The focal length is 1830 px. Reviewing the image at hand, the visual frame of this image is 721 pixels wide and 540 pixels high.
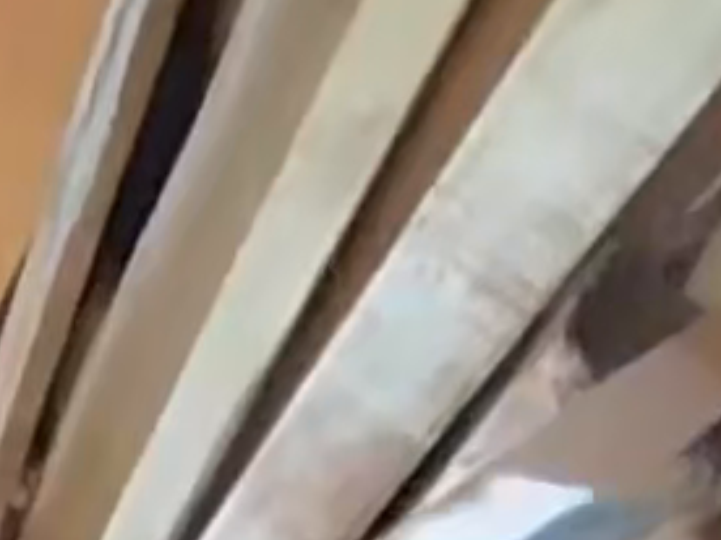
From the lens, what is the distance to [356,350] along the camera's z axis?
860mm

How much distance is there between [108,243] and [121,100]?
0.100 m

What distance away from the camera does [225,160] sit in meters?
0.875

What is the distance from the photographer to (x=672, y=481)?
2.612 feet

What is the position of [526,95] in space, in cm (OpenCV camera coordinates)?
(6.5, -6.9, 73.2)

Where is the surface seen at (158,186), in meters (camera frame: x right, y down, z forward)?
(-0.104, -0.043, 0.936)

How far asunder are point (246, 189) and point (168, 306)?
0.385 ft

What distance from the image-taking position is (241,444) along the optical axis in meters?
0.969

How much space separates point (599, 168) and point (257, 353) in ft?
0.835

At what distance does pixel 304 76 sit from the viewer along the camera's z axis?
80.5 cm

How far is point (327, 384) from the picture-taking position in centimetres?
87.9

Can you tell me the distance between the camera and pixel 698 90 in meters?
0.689

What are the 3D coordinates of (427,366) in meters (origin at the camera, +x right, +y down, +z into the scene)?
(0.030, 0.044, 0.850)

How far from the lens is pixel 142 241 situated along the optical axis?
95.7cm

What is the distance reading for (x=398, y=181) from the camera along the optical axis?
0.809 metres
